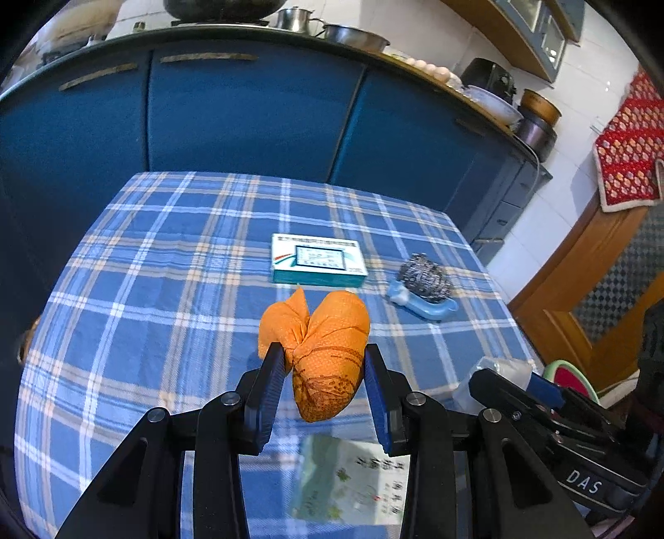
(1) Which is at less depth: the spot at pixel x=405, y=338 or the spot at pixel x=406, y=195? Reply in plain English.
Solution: That would be the spot at pixel x=405, y=338.
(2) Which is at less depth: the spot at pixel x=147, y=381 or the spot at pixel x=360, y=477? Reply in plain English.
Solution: That would be the spot at pixel x=360, y=477.
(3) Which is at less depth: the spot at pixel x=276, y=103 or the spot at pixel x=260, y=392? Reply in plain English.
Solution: That would be the spot at pixel x=260, y=392.
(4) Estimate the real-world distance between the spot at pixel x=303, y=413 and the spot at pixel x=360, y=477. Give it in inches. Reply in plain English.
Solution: The distance is about 2.6 in.
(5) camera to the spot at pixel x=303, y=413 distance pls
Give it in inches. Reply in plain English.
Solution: 4.1 in from the camera.
